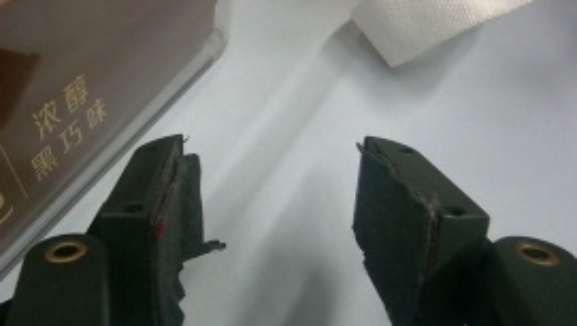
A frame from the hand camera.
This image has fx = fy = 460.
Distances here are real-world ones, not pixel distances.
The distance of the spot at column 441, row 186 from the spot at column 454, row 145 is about 8.0 centimeters.
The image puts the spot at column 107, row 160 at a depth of 12.3 centimeters.
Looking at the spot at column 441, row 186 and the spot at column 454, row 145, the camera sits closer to the spot at column 441, row 186.
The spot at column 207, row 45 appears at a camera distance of 14.8 centimeters.
